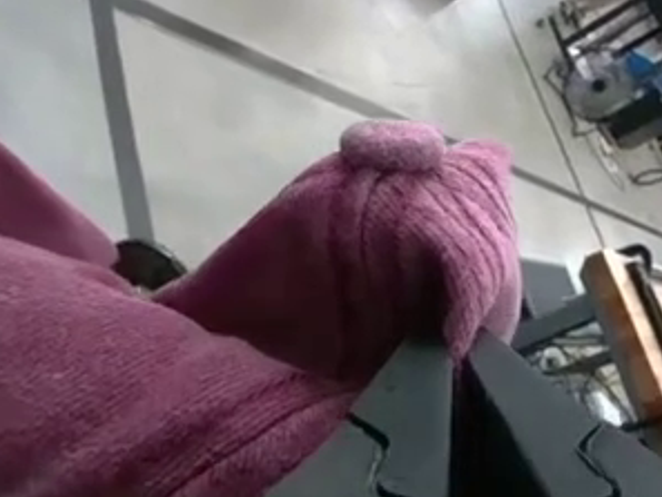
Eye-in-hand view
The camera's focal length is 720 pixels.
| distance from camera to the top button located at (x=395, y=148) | 118 millimeters |
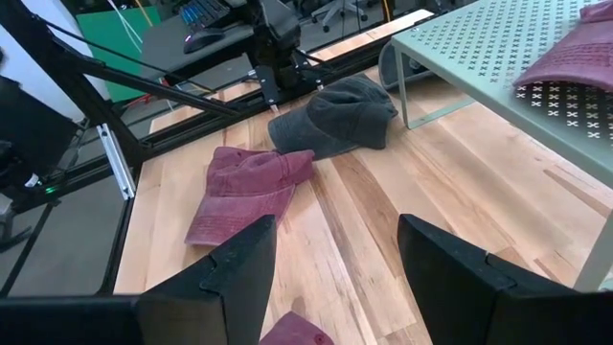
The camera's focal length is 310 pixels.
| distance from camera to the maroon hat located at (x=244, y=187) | 436 millimeters |
